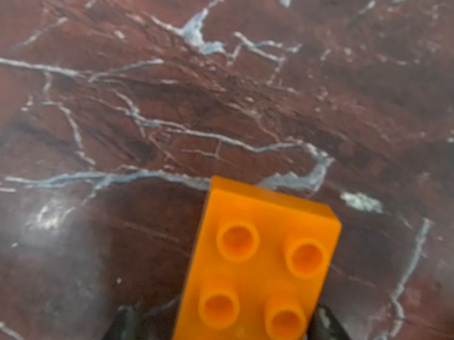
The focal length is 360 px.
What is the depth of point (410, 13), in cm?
8.6
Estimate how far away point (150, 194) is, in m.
0.092
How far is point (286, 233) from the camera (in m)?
0.083
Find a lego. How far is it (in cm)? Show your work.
Pixel: (266, 236)
Opposite edges: (180, 306), (302, 338)
Apparent size = √((302 − 180)² + (338 − 306)²) = 126 px
True size ≈ 3.0 cm
Depth = focal length × true size ÷ apparent size = 360 × 3.0 ÷ 126 = 8.6 cm
